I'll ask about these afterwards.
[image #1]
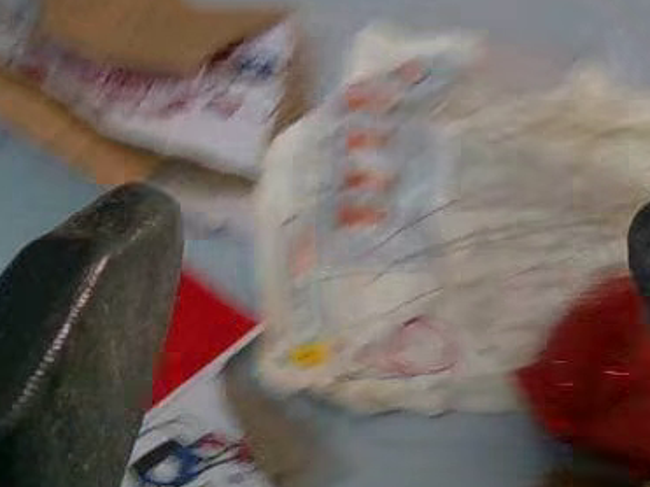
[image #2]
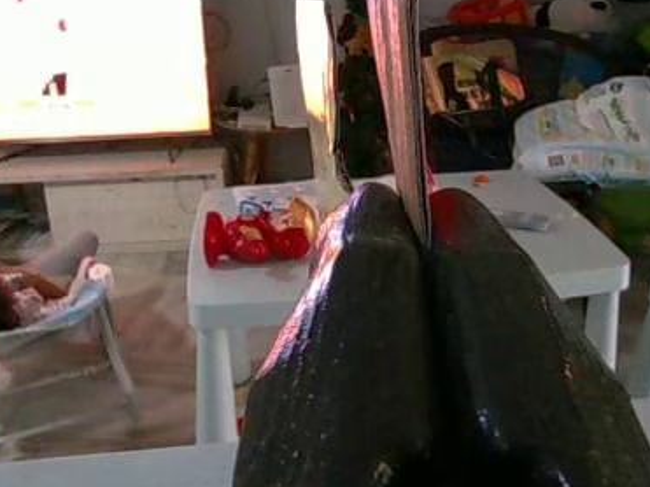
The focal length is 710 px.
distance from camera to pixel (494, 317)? The image puts pixel (494, 317) at a depth of 68 millimeters.
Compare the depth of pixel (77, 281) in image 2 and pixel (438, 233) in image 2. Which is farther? Checking pixel (77, 281) in image 2 against pixel (438, 233) in image 2, the farther from the camera turns out to be pixel (77, 281) in image 2.
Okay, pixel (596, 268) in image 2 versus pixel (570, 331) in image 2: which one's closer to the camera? Between pixel (596, 268) in image 2 and pixel (570, 331) in image 2, the one more in the foreground is pixel (570, 331) in image 2.
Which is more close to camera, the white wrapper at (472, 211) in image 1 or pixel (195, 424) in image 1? In the depth comparison of the white wrapper at (472, 211) in image 1 and pixel (195, 424) in image 1, the closer one is pixel (195, 424) in image 1.
